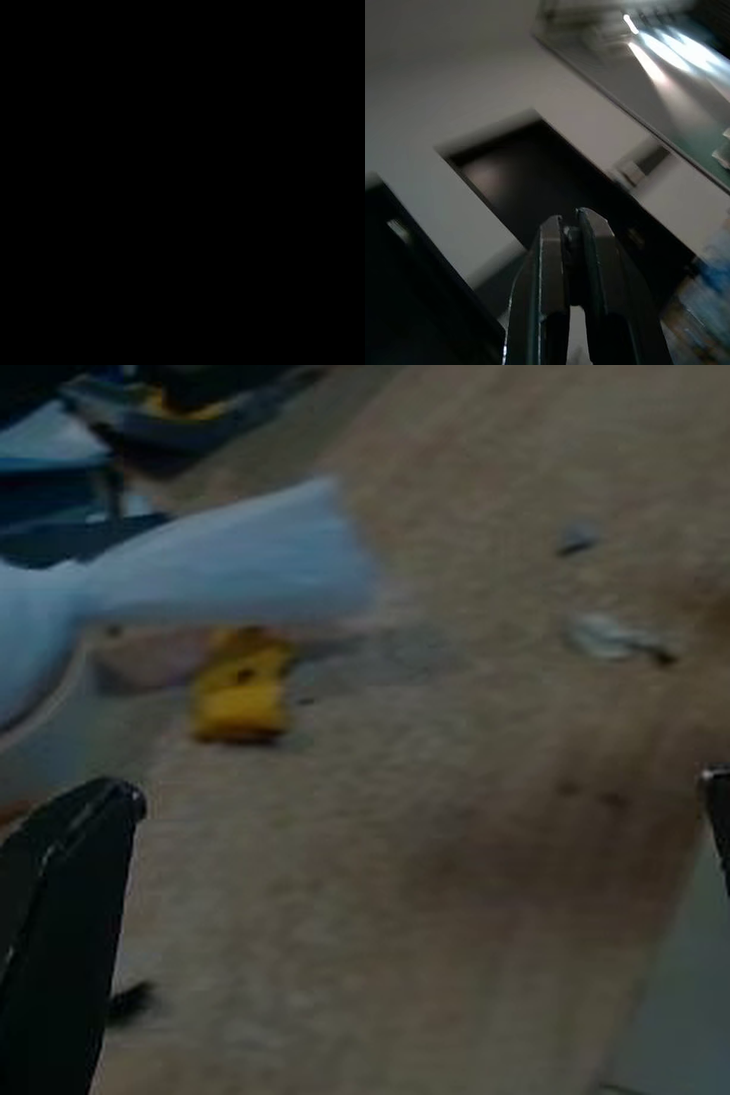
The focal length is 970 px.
Looking through the camera, the tissue at (124,589) is about 25.8 cm away.
The point at (215,760) lies at roughly 26.0 cm from the camera.
The yellow scrap at (245,687) is at a depth of 26.7 cm.
